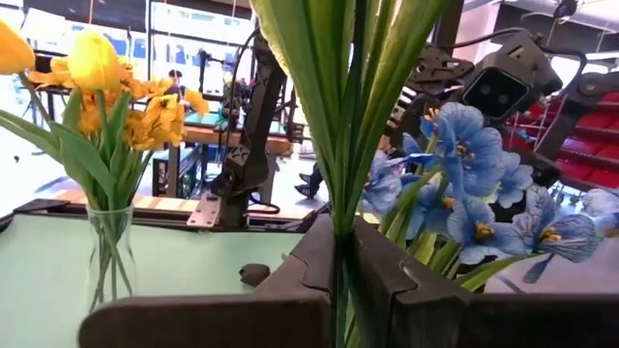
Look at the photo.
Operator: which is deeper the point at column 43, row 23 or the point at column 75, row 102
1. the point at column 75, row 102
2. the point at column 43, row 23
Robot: 2.
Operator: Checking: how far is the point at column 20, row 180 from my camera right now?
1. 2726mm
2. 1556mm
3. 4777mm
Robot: 1.
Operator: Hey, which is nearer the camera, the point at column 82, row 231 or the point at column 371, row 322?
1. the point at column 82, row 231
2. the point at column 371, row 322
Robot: 2.
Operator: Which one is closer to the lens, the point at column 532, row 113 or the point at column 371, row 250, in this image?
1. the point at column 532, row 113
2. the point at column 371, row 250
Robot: 2.
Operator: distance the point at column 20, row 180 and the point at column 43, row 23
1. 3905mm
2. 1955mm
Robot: 2.
